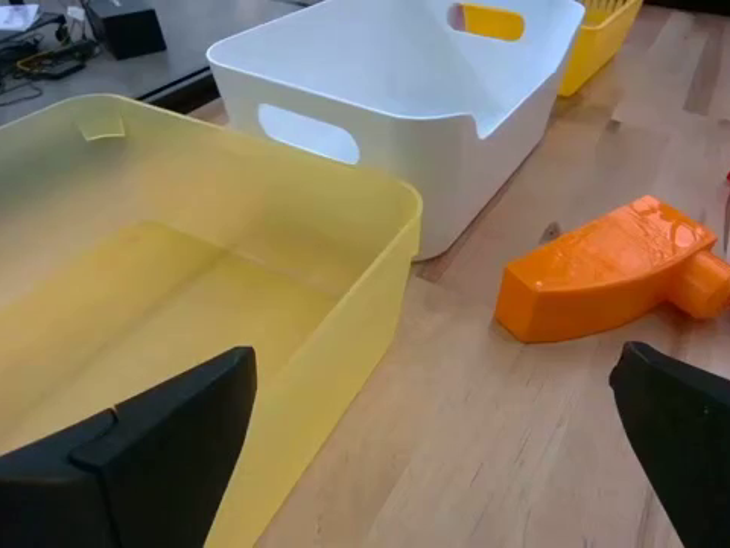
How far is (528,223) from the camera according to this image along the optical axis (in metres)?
0.262

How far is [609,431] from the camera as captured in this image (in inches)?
6.84

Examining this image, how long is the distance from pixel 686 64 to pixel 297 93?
38.5cm

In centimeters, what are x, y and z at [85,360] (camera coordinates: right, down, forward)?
(-11.5, 3.5, 20.8)

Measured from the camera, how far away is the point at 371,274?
0.155 metres

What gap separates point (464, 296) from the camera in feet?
0.738

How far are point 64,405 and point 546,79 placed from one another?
27.5cm

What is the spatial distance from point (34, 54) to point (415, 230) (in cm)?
46.8

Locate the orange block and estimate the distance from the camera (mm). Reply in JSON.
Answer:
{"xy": [607, 273], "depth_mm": 194}

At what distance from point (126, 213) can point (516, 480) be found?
0.238 m

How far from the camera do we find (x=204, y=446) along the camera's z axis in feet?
0.280

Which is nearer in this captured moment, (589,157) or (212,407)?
(212,407)

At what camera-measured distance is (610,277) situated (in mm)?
192

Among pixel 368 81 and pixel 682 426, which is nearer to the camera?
pixel 682 426

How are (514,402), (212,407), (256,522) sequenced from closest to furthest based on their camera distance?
(212,407) < (256,522) < (514,402)

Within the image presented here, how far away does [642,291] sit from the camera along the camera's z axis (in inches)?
7.84

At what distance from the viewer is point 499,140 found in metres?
0.243

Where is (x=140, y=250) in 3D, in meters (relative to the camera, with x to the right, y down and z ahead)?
(-0.114, -0.012, 0.256)
